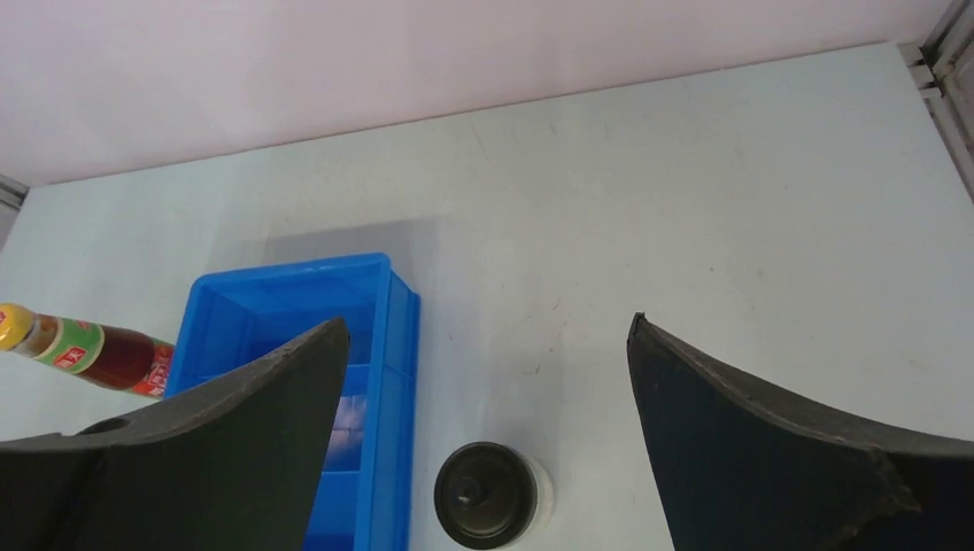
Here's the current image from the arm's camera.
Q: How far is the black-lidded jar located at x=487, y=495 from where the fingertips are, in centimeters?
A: approx. 18.6 cm
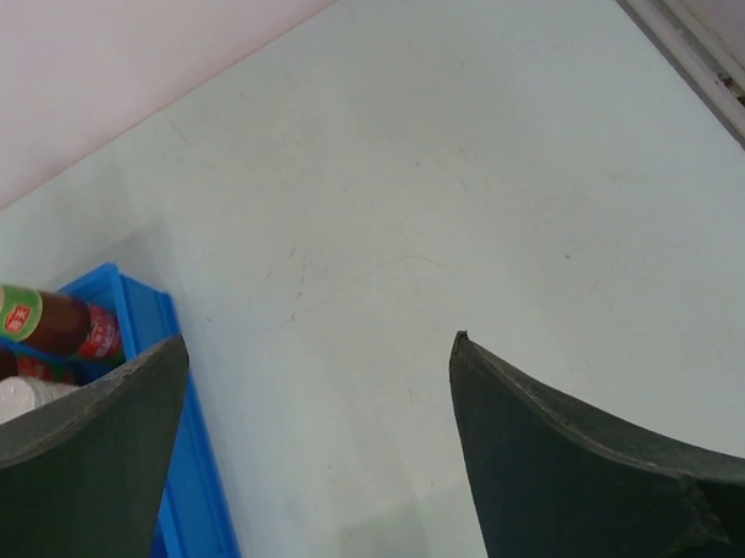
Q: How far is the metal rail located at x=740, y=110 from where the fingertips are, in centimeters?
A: approx. 43.6 cm
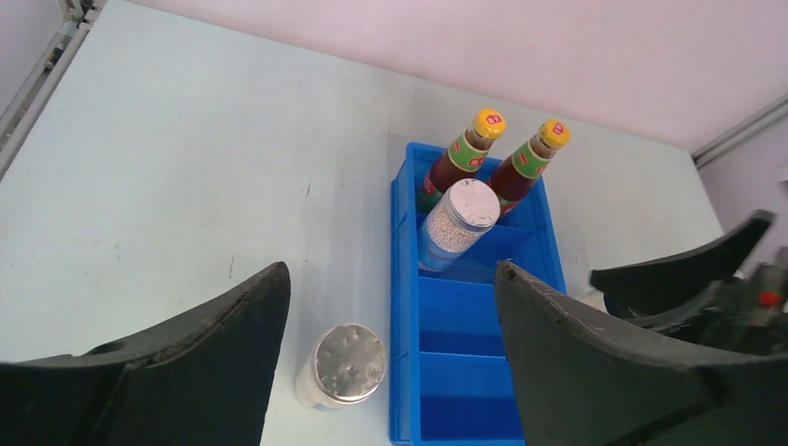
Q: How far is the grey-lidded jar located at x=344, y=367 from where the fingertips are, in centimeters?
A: approx. 17.6 cm
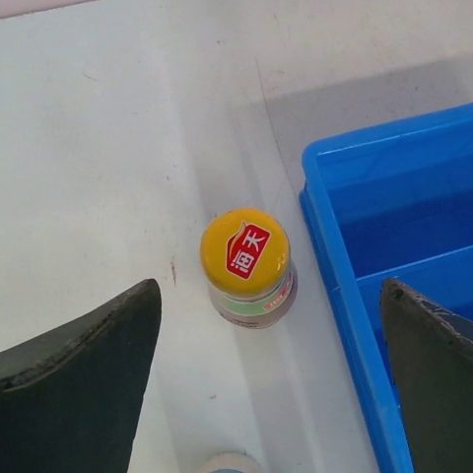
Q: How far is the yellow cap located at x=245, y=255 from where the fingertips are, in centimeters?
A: approx. 1.4 cm
